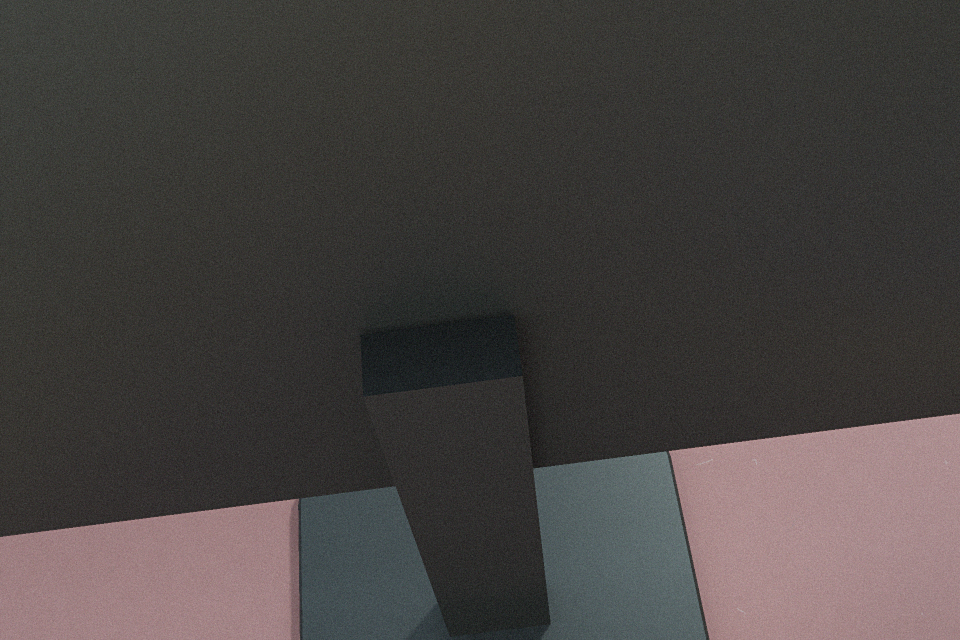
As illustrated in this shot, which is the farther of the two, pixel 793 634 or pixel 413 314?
pixel 793 634

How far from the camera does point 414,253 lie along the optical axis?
0.37 meters

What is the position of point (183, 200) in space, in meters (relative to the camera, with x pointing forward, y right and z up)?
(0.335, -0.087, 0.035)

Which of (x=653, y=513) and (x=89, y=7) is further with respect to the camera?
(x=653, y=513)

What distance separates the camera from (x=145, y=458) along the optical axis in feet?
1.53

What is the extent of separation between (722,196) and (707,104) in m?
0.04

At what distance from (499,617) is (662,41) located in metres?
0.38

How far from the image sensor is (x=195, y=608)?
2.124ft

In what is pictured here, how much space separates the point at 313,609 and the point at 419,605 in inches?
2.33

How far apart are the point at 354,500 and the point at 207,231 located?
34.2cm

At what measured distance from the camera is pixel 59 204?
331mm

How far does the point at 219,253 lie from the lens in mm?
358

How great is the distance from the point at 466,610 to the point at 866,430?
264mm

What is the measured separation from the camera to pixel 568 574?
0.63 meters

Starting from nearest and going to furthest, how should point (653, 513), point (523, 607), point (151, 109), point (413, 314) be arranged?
point (151, 109) → point (413, 314) → point (523, 607) → point (653, 513)

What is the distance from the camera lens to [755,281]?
402 mm

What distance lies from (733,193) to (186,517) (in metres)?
0.44

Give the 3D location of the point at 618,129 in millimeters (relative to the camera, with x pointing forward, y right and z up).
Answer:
(328, 40, 55)

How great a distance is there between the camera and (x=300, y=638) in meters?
0.62

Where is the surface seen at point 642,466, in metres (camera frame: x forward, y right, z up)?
(0.660, 0.094, -0.085)

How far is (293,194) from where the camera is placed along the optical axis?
33.8 cm

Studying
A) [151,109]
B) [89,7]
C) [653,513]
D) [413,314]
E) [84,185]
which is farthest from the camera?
[653,513]

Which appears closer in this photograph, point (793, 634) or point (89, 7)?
point (89, 7)
